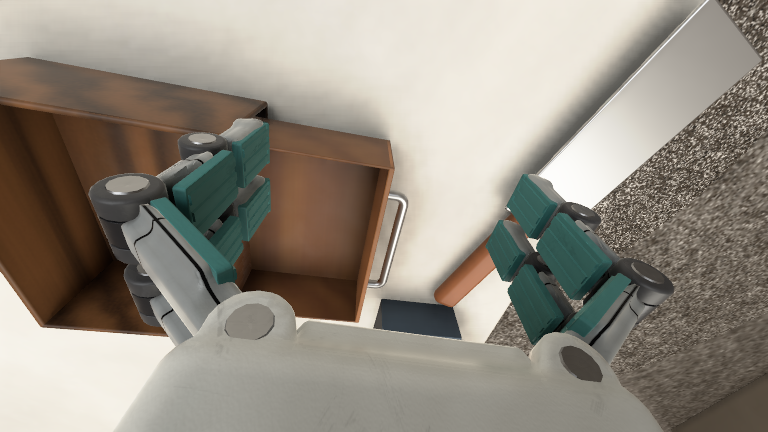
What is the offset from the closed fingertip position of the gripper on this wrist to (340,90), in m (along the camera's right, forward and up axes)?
(-0.036, 0.069, 0.082)

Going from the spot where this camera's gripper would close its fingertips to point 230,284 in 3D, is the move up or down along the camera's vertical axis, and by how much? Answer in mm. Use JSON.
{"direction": "down", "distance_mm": 27}

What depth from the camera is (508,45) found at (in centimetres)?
20.5

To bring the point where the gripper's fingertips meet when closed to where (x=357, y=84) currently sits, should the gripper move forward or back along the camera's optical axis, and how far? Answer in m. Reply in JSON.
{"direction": "forward", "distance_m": 0.067}

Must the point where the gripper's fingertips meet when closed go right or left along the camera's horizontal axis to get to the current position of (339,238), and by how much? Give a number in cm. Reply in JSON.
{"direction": "left", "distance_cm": 4.8}

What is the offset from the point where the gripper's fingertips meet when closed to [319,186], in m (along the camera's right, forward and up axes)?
(-0.060, 0.107, 0.014)

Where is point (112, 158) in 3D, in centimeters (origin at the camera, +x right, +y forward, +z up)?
(-22.0, 23.5, 4.7)

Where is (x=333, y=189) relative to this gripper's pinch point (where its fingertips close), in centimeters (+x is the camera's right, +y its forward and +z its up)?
(-4.8, 10.9, 1.1)

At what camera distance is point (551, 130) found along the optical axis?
9.48 inches

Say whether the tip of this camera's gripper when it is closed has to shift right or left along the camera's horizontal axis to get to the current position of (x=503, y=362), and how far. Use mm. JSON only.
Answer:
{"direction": "right", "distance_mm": 19}

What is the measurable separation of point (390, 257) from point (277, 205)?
0.371ft

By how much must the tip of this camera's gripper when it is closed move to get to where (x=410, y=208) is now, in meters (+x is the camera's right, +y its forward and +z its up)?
(0.022, 0.130, -0.005)

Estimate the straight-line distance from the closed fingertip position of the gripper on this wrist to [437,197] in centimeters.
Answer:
13.2

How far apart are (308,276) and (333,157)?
17.0 cm

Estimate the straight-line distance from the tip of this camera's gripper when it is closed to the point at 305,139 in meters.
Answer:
0.090

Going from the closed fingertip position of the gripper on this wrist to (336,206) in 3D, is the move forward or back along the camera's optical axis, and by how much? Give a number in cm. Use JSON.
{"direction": "forward", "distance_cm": 11.9}

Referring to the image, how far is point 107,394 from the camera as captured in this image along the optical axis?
1.456 ft

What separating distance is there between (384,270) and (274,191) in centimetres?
12.1

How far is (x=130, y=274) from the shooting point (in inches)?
3.31

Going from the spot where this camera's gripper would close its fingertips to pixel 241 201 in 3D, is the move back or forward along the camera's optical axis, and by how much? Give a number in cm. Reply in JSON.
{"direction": "back", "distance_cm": 2.5}
